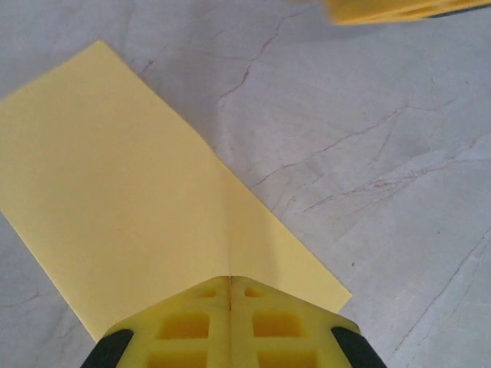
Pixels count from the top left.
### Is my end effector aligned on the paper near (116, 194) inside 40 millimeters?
No

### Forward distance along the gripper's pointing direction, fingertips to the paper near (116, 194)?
Something like 6.8 centimeters.

